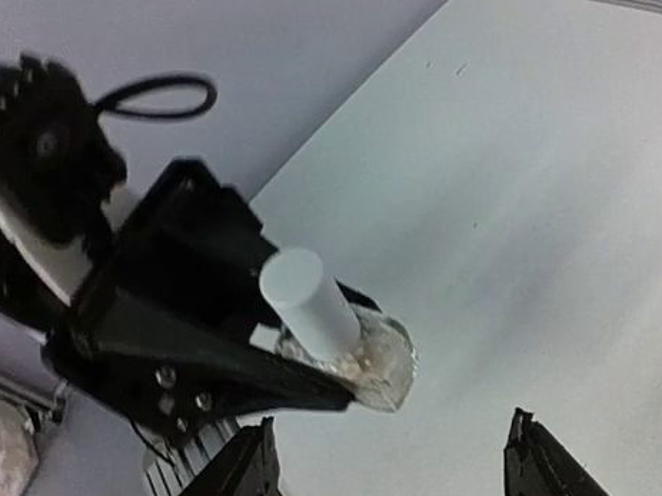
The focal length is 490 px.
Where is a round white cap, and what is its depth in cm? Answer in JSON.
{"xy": [299, 290], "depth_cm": 10.7}
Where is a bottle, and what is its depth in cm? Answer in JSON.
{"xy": [348, 340], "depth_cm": 12.1}
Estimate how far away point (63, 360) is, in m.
0.14
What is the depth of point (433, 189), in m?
0.55
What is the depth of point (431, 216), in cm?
53.1
